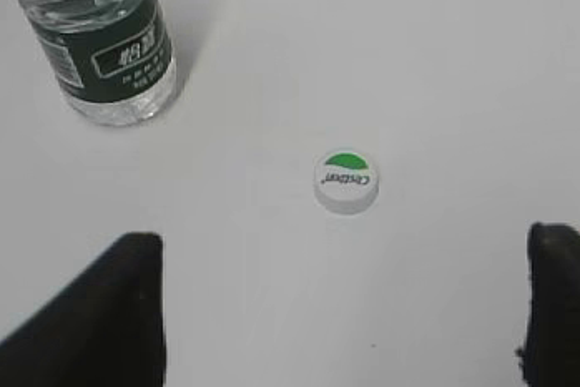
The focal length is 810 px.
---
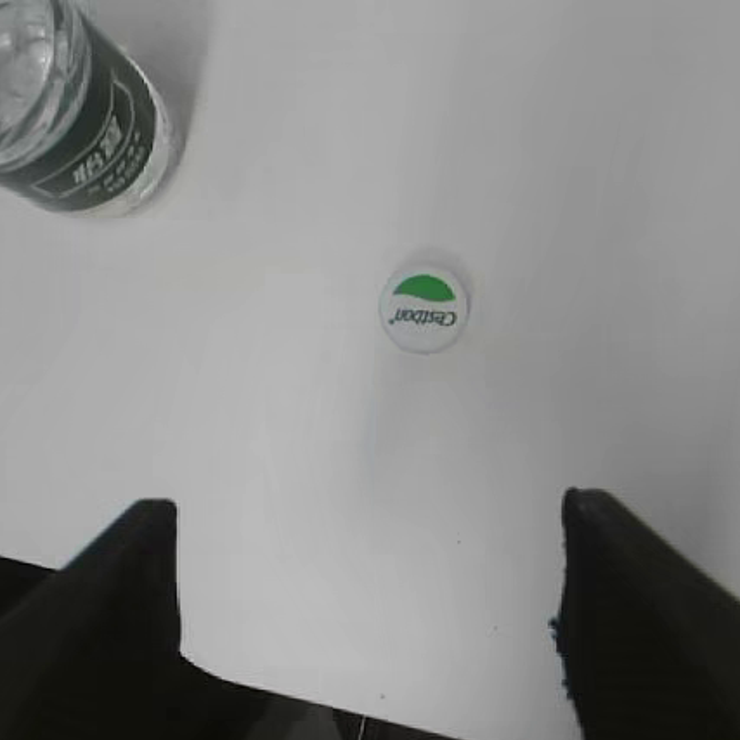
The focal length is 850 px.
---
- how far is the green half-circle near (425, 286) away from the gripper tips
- I estimate 18.5 cm.
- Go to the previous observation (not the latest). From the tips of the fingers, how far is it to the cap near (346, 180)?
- The cap near (346, 180) is 27.3 cm away.
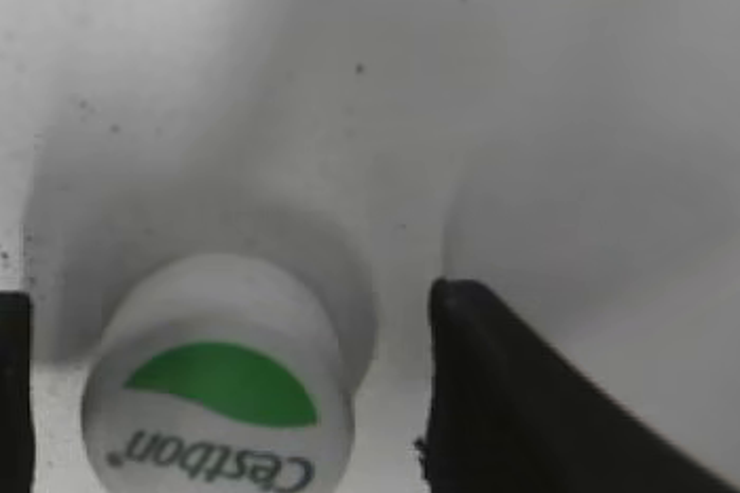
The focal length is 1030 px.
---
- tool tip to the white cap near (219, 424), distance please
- 0.8 cm.
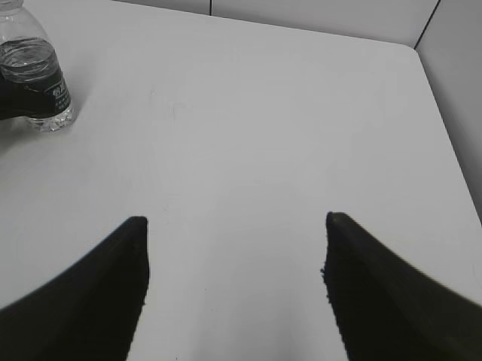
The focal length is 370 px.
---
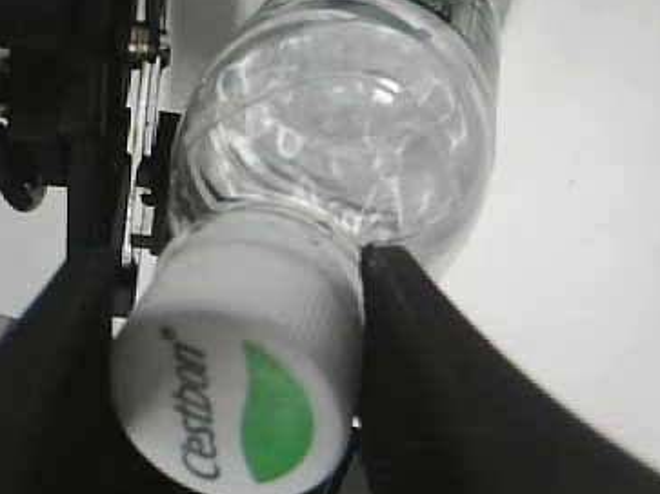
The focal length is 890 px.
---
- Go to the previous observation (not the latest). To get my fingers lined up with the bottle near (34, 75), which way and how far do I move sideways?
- That's 21.5 cm left.
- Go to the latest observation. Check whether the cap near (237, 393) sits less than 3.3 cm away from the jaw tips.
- Yes
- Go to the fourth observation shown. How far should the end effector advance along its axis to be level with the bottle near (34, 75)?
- 31.3 cm.
